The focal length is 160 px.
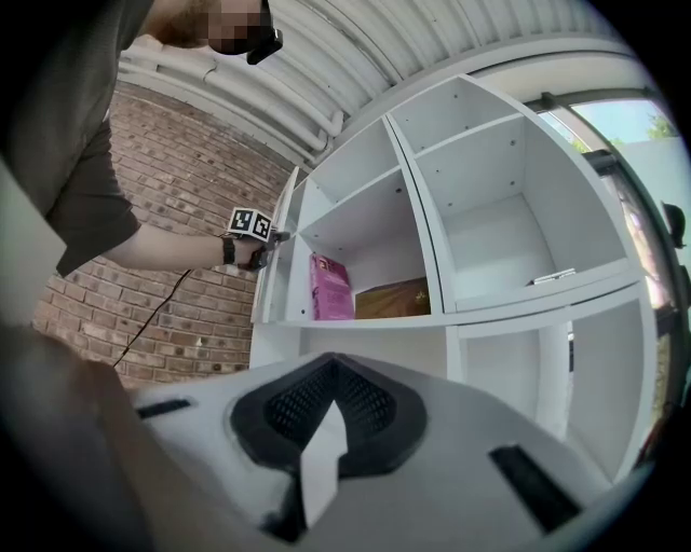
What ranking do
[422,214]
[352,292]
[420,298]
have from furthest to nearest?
[352,292], [420,298], [422,214]

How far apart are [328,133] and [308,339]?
1314mm

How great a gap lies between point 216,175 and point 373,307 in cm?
107.5

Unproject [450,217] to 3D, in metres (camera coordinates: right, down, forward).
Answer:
(0.342, -0.176, 0.419)

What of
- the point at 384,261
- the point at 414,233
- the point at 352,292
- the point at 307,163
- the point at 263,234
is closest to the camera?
the point at 263,234

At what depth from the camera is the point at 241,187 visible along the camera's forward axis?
2.727 ft

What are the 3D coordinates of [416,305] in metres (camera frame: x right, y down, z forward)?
(0.150, 0.058, 0.290)

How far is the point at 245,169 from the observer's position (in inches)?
34.05

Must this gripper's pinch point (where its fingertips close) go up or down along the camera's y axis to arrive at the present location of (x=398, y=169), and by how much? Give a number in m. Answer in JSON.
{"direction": "up", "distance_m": 0.286}

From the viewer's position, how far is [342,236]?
0.57 metres

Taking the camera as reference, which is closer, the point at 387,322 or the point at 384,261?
the point at 387,322

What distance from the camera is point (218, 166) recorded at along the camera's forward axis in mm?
731

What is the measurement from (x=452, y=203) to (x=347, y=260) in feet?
1.42

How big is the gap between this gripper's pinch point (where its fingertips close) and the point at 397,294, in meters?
0.26

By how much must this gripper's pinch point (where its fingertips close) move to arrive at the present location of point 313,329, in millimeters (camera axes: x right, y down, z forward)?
(-105, 200, 631)

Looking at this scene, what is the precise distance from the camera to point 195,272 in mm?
604

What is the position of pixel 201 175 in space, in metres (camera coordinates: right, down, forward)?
(-0.749, -0.554, 0.654)

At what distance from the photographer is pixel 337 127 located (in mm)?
918

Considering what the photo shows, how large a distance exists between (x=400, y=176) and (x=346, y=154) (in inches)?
14.34

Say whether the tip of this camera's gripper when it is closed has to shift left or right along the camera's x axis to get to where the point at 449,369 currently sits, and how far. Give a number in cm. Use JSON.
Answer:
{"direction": "right", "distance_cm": 14.6}

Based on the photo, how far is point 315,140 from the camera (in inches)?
38.43

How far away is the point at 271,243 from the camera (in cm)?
42.7

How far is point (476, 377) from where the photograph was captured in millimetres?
293

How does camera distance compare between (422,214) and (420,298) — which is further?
(420,298)

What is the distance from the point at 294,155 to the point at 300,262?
123.7 cm

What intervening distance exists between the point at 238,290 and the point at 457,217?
94.5cm
